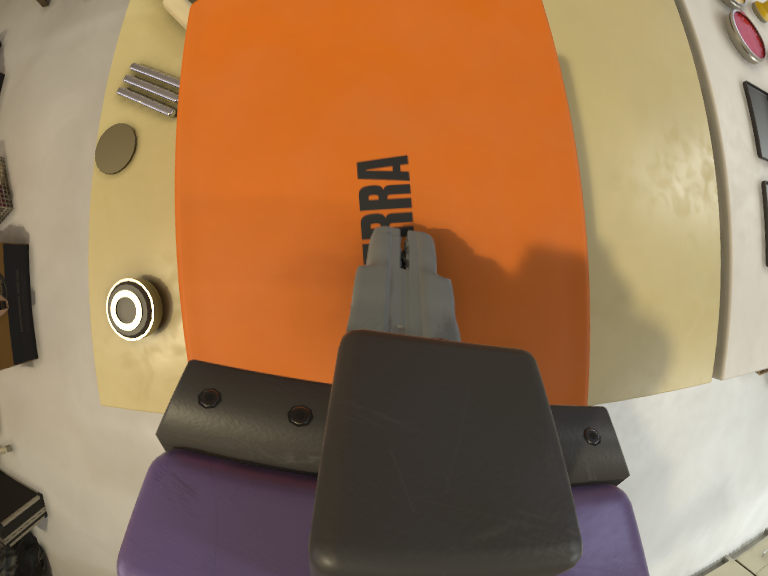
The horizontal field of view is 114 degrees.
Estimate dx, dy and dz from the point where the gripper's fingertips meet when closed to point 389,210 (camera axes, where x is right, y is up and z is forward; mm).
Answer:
(-3, 22, 9)

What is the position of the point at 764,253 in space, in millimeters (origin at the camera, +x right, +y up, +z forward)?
(477, 43, 314)

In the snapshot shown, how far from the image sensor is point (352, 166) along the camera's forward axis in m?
0.165

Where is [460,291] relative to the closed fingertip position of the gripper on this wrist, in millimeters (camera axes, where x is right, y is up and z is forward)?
(28, -14, 13)

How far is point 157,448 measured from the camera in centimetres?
101.6

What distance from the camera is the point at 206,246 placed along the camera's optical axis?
0.163 m

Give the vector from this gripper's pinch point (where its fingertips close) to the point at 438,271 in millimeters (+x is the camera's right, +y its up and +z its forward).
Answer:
(18, -5, 12)

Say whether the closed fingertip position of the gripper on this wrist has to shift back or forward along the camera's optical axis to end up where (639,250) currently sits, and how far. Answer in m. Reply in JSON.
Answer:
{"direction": "forward", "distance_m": 0.143}

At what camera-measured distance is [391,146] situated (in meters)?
0.165

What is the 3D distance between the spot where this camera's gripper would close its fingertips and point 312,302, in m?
0.042

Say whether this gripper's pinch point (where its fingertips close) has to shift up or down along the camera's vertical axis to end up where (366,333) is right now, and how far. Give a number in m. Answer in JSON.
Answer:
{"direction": "down", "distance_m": 0.019}

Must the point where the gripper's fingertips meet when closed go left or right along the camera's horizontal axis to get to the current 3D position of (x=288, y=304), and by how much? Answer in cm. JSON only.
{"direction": "left", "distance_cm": 4.8}

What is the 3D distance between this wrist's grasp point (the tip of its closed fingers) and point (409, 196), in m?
0.030

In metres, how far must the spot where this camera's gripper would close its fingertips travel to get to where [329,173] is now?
0.049

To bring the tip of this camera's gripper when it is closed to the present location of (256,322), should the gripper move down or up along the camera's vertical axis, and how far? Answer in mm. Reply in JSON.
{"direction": "down", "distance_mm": 28}

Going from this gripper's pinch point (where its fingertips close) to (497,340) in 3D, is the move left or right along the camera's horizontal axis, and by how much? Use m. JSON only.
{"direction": "right", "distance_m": 0.047}

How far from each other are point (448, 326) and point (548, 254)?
9.2 centimetres

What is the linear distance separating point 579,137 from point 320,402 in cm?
32.7

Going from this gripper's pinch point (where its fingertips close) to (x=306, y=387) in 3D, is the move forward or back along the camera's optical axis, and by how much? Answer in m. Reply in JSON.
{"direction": "back", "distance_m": 0.086}
